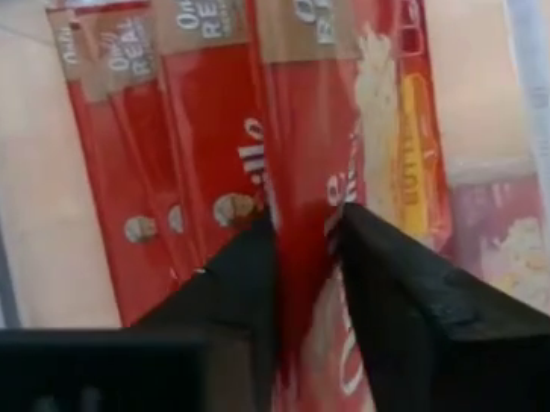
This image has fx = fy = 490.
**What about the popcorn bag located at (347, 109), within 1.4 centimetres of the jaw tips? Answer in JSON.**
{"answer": false}

